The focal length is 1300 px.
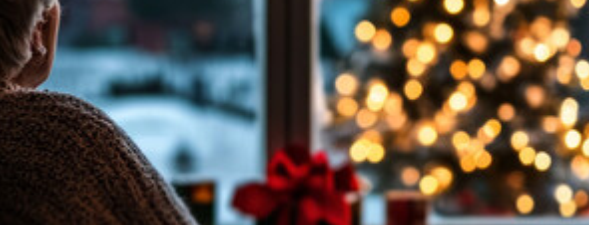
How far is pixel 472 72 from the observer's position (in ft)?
11.9

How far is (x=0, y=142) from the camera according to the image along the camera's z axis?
55.6 inches

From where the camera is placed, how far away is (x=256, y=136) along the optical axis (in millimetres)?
3755

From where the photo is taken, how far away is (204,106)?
373 cm

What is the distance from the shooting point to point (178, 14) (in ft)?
12.1

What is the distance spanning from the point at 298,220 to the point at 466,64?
685 mm

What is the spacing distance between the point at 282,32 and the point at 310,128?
282 mm

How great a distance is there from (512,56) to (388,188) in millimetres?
512

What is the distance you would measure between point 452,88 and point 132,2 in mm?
933

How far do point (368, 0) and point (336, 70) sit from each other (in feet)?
0.71

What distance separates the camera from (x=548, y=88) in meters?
3.67

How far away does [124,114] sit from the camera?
373 centimetres

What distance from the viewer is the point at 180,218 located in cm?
147

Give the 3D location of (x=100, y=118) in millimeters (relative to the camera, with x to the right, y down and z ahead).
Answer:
(-220, 7, 1463)

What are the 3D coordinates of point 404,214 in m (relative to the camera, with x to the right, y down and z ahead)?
(0.30, 0.28, 3.61)

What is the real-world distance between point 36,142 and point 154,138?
2330 millimetres

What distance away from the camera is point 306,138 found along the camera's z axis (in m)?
3.67

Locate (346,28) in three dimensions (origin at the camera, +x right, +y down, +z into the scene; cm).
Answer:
(15, -24, 370)
